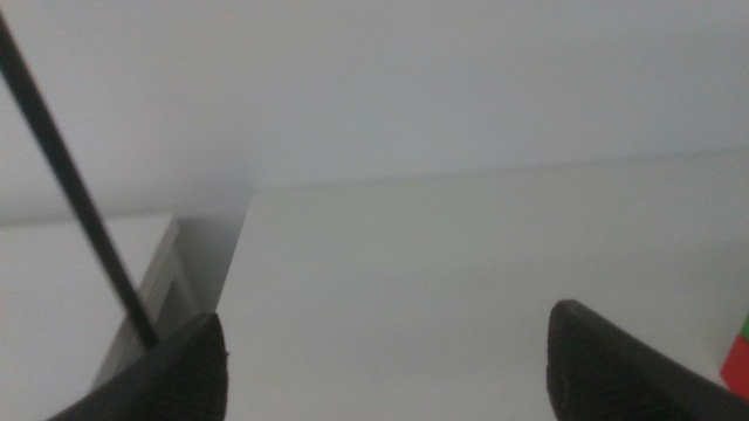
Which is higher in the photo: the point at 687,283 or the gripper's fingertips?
The point at 687,283.
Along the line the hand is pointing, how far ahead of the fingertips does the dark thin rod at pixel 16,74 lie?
Around 30.0 cm.
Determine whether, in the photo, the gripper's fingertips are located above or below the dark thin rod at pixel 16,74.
Below.
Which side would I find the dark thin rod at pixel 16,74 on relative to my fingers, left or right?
Left.
